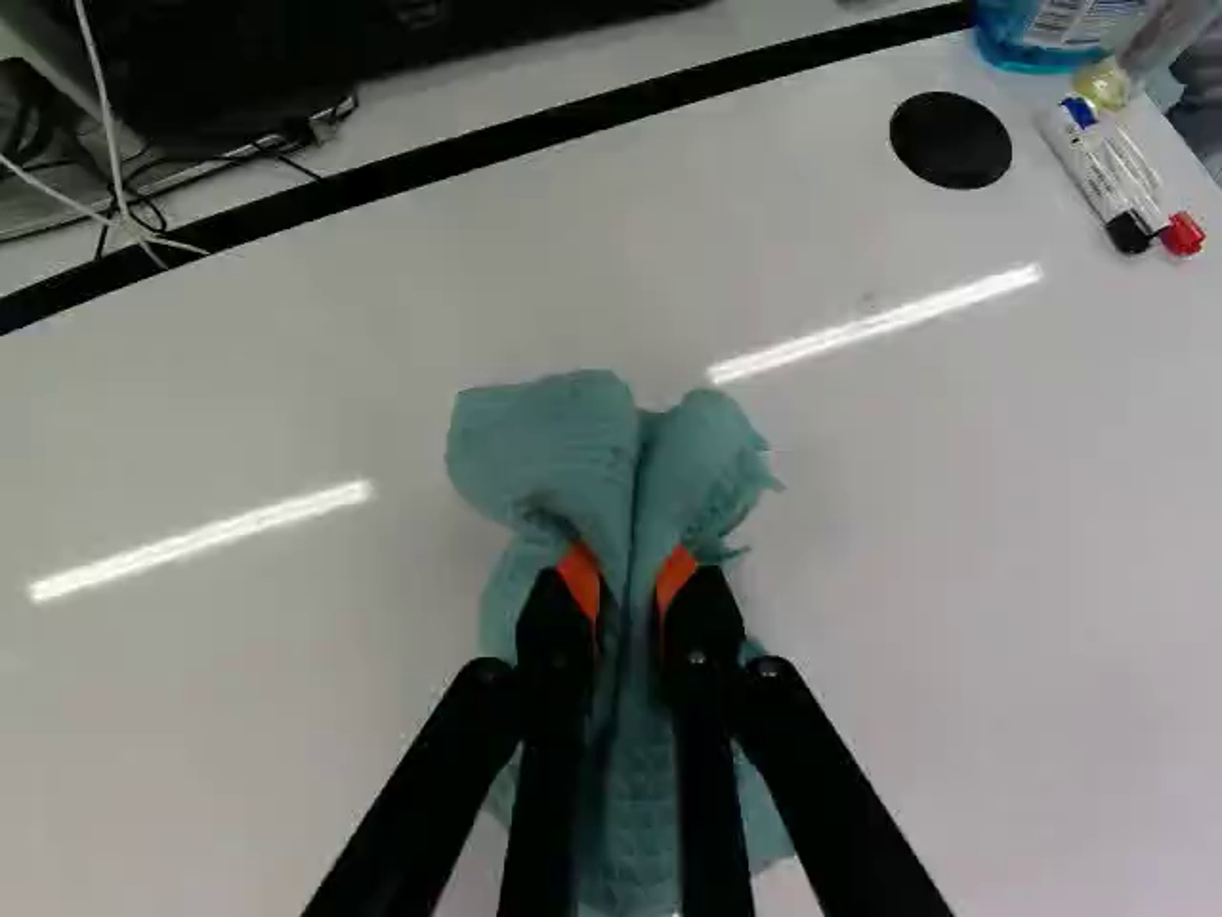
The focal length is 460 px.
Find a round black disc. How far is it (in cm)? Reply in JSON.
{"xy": [951, 140], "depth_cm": 32.6}
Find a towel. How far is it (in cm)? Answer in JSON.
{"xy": [547, 451], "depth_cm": 14.3}
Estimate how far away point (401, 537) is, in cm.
26.8
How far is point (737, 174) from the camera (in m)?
0.32
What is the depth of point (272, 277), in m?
0.31
